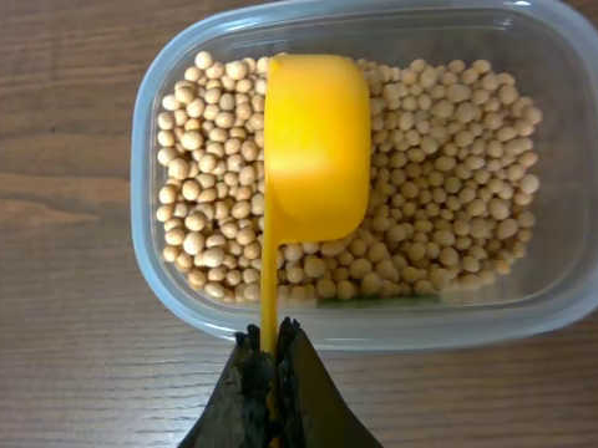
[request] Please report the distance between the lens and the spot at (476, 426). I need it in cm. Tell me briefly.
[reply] Close to 19.4 cm.
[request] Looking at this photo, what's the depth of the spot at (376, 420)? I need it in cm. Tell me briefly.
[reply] That's 19.6 cm.
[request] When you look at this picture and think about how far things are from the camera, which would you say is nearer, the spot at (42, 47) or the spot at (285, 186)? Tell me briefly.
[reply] The spot at (285, 186) is in front.
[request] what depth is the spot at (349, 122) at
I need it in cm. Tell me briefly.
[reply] Somewhere near 12.2 cm.
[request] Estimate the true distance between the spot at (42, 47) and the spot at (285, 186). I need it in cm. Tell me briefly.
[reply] Approximately 20.2 cm.
